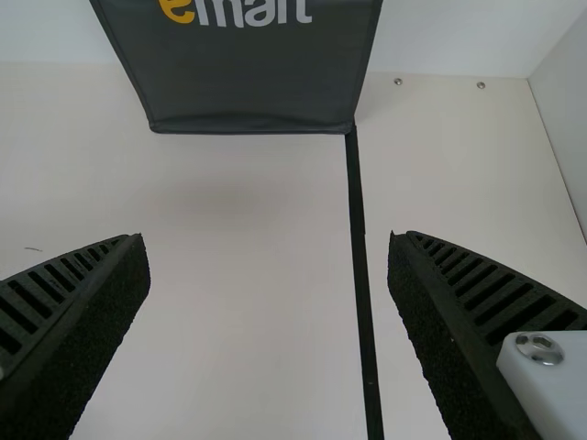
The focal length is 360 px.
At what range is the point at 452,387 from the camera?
0.240 feet

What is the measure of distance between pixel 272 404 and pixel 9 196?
434 millimetres

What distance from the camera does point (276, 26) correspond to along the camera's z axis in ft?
1.21

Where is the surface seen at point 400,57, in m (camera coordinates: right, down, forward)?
(0.171, -0.262, 0.577)

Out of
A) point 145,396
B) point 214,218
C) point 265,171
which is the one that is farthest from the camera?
point 265,171

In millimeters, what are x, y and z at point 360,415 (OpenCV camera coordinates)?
(72, 211, 384)

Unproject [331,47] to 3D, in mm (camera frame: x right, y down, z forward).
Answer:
(42, -193, 400)

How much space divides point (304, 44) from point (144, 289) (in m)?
0.36

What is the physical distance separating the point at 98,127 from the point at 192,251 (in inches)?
9.83

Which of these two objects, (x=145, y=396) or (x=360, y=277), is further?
(x=360, y=277)

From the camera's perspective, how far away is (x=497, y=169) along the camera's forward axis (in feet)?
1.74

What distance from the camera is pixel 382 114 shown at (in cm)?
56.3

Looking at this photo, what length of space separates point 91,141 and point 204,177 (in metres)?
0.18

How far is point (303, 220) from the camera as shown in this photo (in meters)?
0.48

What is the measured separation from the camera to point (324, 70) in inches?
16.96

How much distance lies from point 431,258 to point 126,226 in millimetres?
445

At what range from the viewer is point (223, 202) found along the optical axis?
48.5 cm

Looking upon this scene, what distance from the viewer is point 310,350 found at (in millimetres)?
410

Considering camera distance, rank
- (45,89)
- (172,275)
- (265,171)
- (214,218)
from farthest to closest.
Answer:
(45,89), (265,171), (214,218), (172,275)

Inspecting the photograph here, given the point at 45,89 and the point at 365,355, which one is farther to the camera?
the point at 45,89

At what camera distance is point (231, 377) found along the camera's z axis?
15.51 inches

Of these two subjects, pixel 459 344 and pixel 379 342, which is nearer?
pixel 459 344

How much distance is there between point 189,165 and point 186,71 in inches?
5.16
